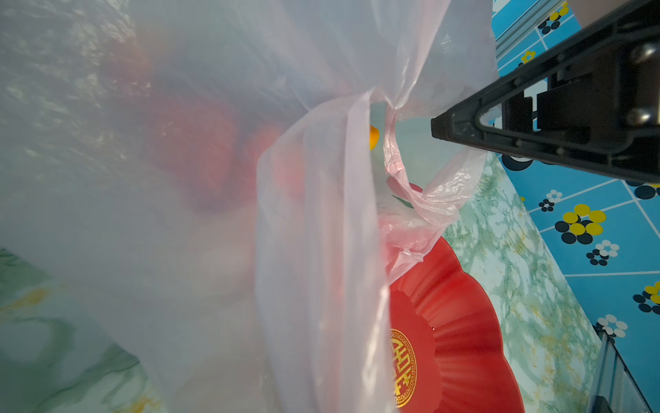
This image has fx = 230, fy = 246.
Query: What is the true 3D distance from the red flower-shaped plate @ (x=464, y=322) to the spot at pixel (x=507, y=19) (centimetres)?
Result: about 70.7 centimetres
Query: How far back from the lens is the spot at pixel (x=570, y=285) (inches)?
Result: about 23.5 inches
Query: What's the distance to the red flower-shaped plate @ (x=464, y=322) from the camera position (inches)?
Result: about 10.9 inches
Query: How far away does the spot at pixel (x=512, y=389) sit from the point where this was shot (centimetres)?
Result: about 24.0 centimetres
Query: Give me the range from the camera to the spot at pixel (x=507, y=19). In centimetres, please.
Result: about 60.1 centimetres
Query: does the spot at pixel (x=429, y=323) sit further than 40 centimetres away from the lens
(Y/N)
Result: N
